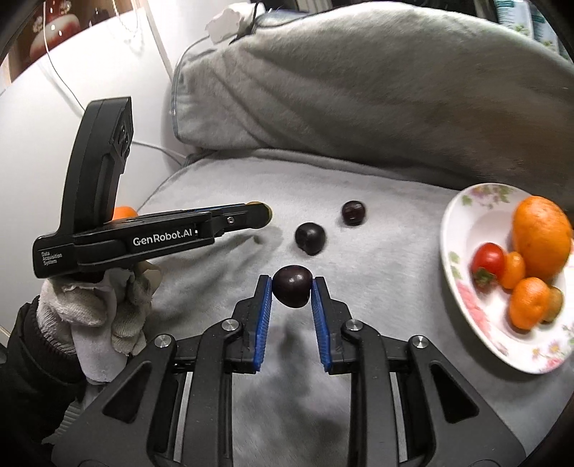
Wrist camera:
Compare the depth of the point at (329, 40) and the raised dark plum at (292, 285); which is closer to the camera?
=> the raised dark plum at (292, 285)
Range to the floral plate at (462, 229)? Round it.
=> roughly 14 centimetres
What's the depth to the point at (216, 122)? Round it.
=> roughly 34 centimetres
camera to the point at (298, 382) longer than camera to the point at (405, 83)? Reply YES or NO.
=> NO
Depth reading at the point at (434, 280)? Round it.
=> roughly 14 centimetres
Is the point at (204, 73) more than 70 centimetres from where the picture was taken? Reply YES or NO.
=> NO
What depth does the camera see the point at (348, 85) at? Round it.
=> roughly 18 centimetres
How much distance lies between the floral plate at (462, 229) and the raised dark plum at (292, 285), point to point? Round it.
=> roughly 14 centimetres
